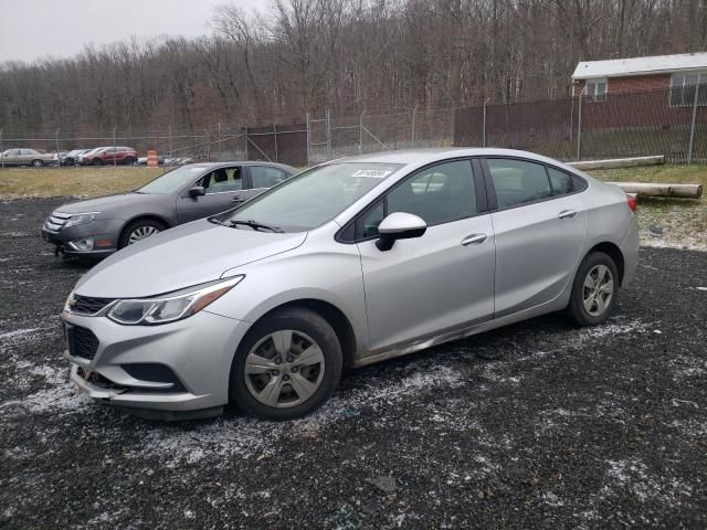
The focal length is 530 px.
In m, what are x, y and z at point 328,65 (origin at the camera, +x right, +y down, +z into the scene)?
(-2.47, -19.80, 53.06)

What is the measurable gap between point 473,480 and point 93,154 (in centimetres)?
4394

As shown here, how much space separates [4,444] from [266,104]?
207ft

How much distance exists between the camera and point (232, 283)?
116 inches

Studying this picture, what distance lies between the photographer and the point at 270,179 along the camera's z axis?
8695mm

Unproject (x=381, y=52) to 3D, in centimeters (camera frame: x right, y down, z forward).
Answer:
(275, -2076, 5216)

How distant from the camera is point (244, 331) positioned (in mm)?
2914

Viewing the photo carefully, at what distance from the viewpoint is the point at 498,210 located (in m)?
4.03

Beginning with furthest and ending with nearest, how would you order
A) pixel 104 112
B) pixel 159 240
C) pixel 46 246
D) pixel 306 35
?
pixel 104 112, pixel 306 35, pixel 46 246, pixel 159 240

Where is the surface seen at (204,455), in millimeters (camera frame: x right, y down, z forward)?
(-799, 1025, 2873)

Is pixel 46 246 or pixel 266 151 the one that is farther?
pixel 266 151

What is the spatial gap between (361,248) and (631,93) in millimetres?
17632

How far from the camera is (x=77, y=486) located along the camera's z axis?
2619 mm

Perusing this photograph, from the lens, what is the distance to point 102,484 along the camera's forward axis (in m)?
2.64

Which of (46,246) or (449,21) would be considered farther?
(449,21)

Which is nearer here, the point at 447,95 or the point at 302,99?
the point at 447,95

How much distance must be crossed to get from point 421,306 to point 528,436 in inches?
40.8

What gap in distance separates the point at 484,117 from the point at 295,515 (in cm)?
2075

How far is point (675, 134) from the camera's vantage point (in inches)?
607

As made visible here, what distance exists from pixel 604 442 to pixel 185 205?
642cm

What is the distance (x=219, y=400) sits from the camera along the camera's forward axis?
2.92 metres

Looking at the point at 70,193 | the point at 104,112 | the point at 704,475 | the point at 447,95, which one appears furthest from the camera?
the point at 104,112

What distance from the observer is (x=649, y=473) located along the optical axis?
265cm
